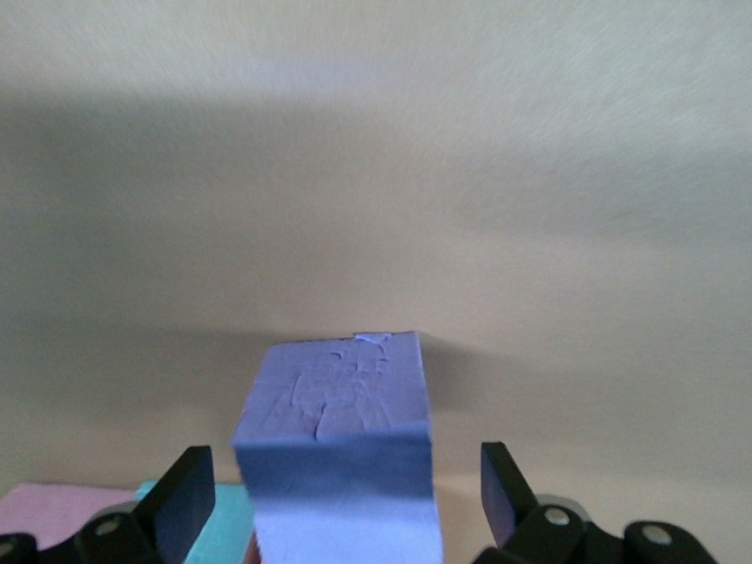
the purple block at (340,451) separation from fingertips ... 27 millimetres.
